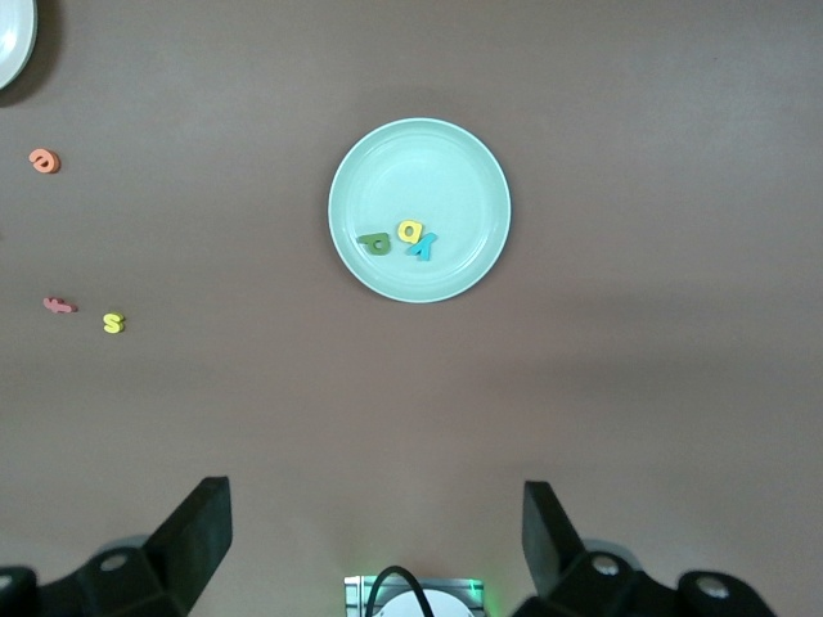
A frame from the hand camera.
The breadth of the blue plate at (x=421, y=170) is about 0.196 metres.
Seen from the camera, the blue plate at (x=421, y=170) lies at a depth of 0.546 metres.
